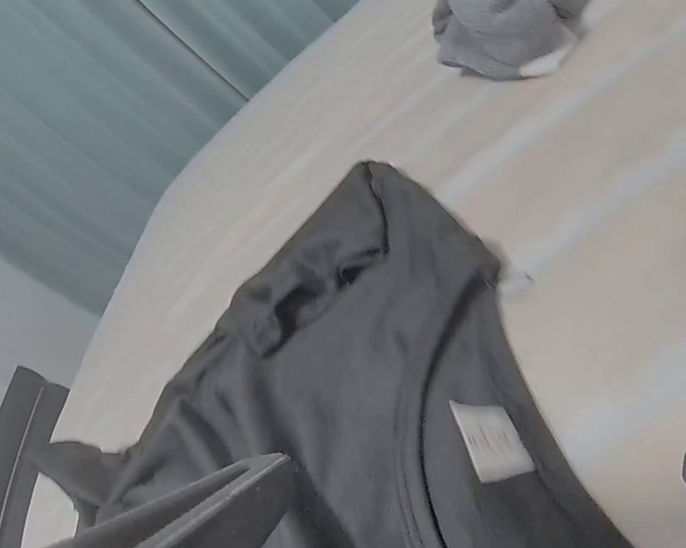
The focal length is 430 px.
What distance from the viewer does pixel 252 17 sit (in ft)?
4.36

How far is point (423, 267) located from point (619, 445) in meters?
0.12

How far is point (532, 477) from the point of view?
0.383ft

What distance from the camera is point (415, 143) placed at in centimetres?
29.2

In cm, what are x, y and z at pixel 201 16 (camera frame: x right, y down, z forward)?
(-51.5, -83.4, 132.7)

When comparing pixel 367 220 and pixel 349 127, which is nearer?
pixel 367 220

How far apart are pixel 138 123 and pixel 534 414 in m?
1.83

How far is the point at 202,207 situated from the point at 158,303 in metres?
0.21

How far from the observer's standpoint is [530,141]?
20.2 centimetres

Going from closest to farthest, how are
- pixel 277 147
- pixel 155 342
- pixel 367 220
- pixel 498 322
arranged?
pixel 498 322
pixel 367 220
pixel 155 342
pixel 277 147

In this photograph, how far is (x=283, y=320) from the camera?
0.894 ft

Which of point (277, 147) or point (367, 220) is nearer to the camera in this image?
point (367, 220)

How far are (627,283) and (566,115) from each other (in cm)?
11.0

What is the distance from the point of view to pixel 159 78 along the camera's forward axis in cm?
148.7

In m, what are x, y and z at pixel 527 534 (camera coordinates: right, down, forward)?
(0.050, 0.079, 0.109)

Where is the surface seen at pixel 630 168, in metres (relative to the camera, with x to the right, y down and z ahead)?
(0.115, -0.043, 0.145)

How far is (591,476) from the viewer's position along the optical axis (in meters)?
0.10

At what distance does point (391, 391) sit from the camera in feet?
0.60

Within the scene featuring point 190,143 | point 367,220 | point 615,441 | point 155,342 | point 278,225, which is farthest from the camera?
point 190,143

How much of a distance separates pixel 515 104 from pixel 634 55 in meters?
0.08

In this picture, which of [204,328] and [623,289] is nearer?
[623,289]

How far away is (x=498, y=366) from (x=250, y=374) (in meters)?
0.17

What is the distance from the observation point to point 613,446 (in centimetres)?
10.4
